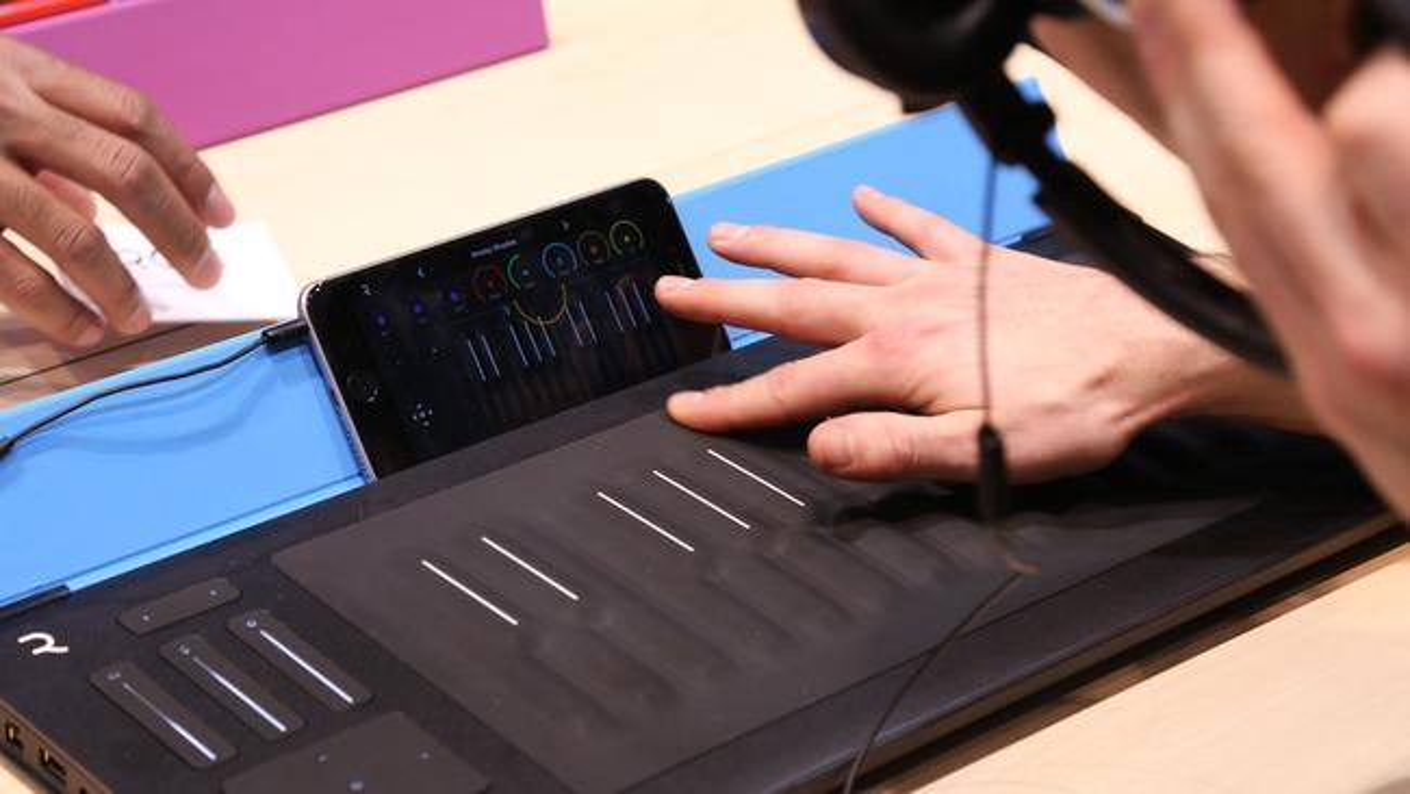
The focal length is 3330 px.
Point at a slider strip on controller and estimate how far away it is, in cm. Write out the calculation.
Position in the image: (161, 714)
Edges: (103, 669), (226, 760)
Span in pixels = √((226 - 103)² + (760 - 669)²) = 153 px
Real span ≈ 5.5 cm
Distance = focal length · real span / span in pixels = 3330 · 5.5 / 153 = 119.7 cm
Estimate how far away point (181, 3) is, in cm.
174.1
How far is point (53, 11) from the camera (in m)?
1.730
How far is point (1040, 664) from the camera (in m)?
1.200
